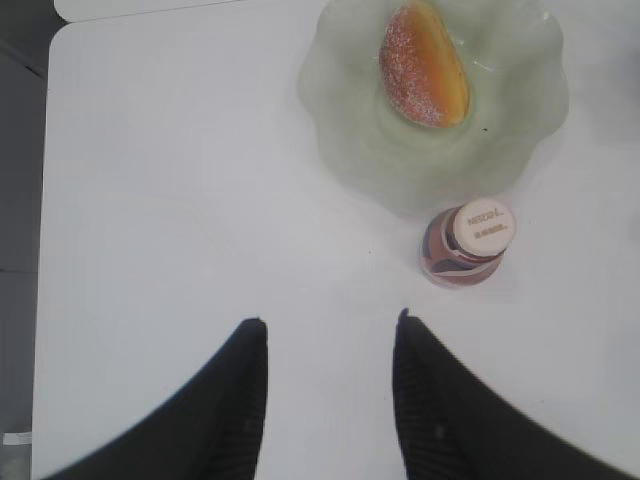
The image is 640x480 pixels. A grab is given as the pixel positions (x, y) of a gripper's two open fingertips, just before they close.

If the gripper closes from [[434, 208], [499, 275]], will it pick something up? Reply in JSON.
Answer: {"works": true}

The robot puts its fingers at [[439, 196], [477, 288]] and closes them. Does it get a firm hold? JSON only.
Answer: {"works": true}

